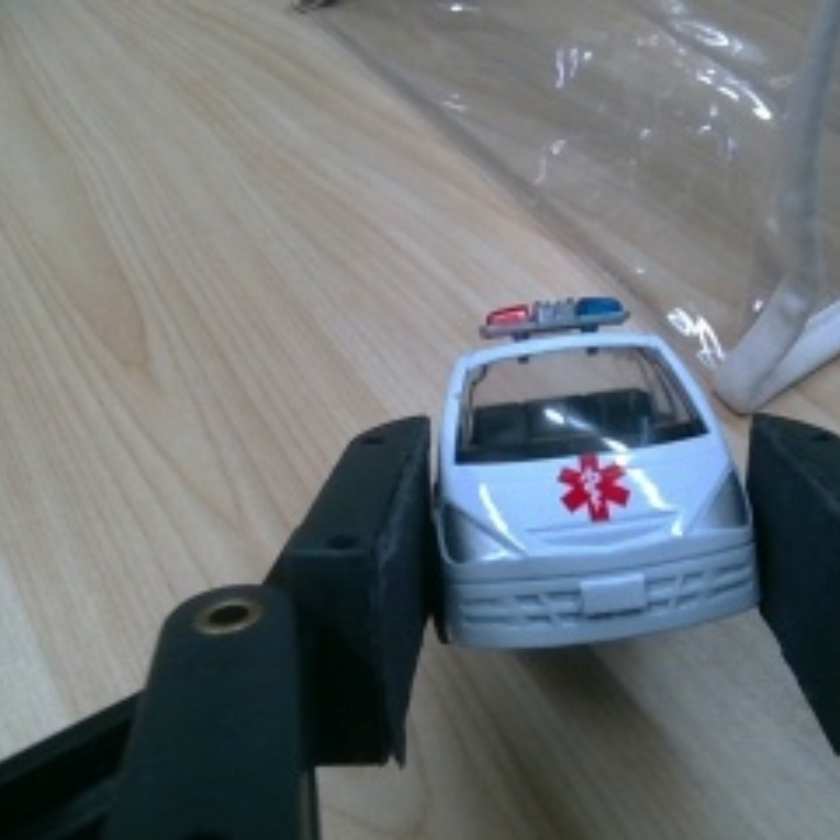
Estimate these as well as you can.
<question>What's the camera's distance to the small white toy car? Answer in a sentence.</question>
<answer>The image puts the small white toy car at a depth of 8.5 centimetres.</answer>
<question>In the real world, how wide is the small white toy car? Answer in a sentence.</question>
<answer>A gripper closing on the small white toy car needs an opening of about 3.5 centimetres.</answer>
